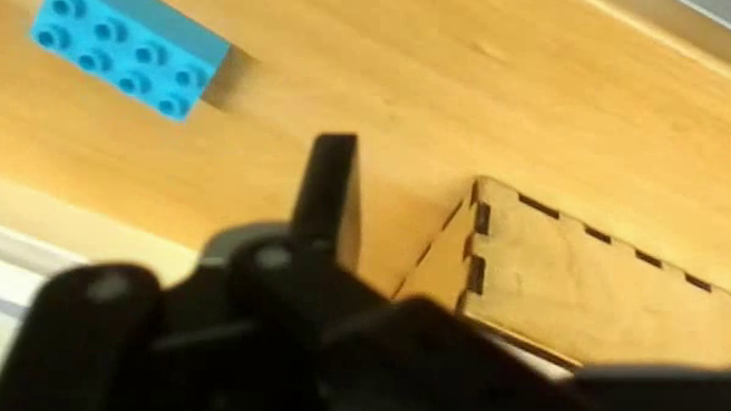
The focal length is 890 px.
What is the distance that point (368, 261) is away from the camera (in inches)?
15.94

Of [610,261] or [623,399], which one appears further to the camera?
[610,261]

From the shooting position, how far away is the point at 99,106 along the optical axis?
375 millimetres

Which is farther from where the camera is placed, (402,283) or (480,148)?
(402,283)

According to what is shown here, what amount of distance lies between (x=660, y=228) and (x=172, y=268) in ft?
0.712

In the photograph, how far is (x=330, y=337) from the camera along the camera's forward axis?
0.095 metres

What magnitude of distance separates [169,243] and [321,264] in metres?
0.317

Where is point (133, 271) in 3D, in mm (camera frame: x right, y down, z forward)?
(-28, 8, 112)

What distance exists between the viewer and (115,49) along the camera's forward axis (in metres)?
0.327

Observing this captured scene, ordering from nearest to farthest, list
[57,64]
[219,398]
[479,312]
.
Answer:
[219,398] → [479,312] → [57,64]

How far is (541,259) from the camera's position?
34.8cm

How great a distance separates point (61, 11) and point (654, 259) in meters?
0.253

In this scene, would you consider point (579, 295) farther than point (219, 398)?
Yes

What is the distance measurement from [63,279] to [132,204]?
1.009 feet

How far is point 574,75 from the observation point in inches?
12.75

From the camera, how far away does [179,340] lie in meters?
0.112

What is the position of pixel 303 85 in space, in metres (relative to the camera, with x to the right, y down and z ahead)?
(-0.024, -0.047, 0.349)

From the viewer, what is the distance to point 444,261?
359mm

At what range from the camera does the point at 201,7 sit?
1.096 feet

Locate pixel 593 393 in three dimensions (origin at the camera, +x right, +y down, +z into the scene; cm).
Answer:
(2.4, 1.9, 9.2)

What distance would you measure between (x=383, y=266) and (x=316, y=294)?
29.8cm

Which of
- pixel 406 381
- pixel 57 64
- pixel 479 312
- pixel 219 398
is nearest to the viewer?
pixel 406 381
